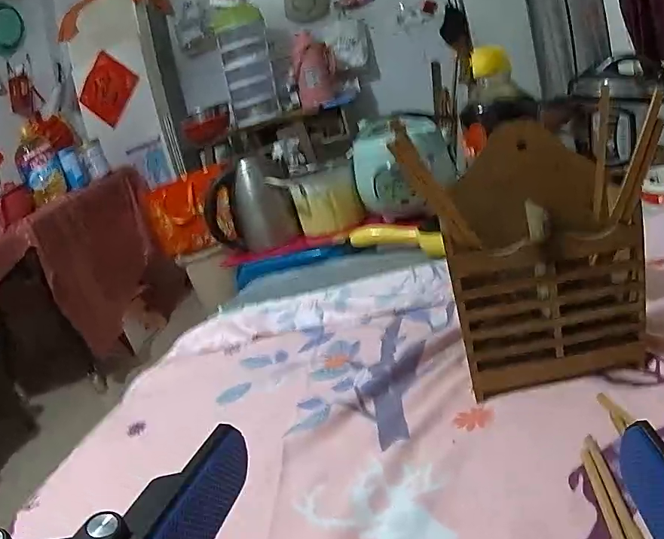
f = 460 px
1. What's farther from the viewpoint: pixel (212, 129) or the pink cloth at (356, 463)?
I think pixel (212, 129).
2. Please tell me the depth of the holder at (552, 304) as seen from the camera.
It's about 30.0 cm away.
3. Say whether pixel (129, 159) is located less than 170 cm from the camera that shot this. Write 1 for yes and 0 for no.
0
